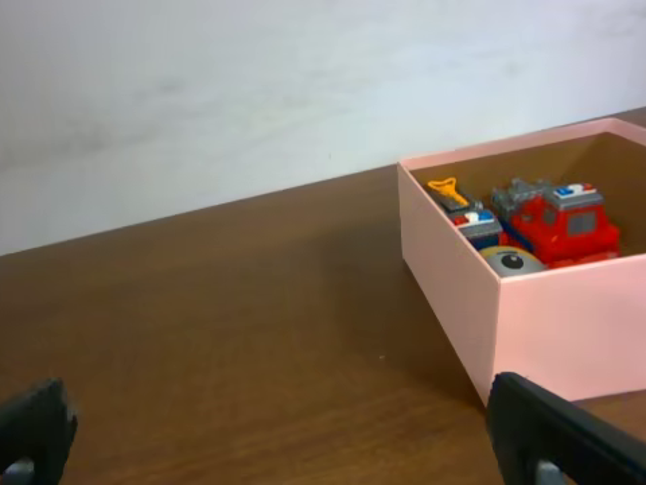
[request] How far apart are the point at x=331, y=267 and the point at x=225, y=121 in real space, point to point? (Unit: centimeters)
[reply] About 26.8 centimeters, straight-line.
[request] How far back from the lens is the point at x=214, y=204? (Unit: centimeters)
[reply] 62.9 centimeters, roughly.
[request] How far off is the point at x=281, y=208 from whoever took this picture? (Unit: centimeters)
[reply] I'd say 58.4 centimeters.
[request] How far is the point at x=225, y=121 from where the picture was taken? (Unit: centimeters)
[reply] Roughly 57.9 centimeters from the viewpoint.
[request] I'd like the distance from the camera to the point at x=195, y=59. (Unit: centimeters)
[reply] Depth: 53.7 centimeters.
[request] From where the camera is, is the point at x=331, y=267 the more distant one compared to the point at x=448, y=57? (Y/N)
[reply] N
